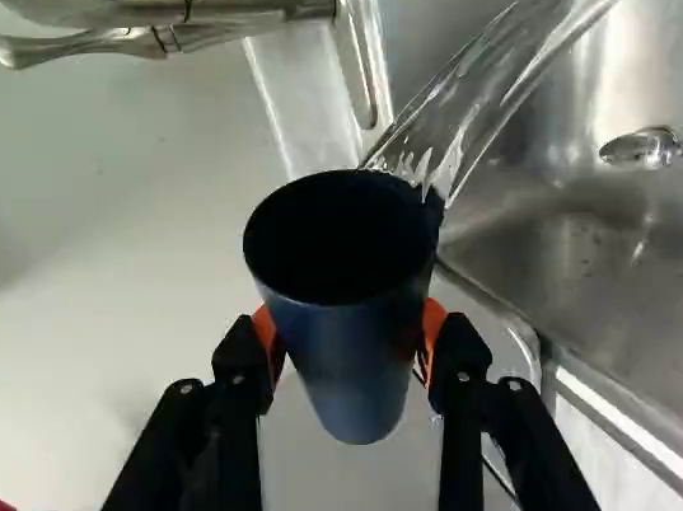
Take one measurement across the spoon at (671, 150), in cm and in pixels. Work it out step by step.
True span ~ 3.2 cm
Edges: (671, 130), (671, 165)
Span in pixels = 165 - 130 = 35 px
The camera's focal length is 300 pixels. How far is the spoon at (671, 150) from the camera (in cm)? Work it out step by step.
Distance = focal length * true span / span in pixels = 300 * 3.2 / 35 = 27.4 cm
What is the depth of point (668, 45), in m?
0.237
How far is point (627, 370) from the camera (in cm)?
18.4
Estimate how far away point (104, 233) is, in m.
0.381
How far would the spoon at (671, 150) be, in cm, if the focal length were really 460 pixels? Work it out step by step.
Distance = focal length * true span / span in pixels = 460 * 3.2 / 35 = 42.1 cm
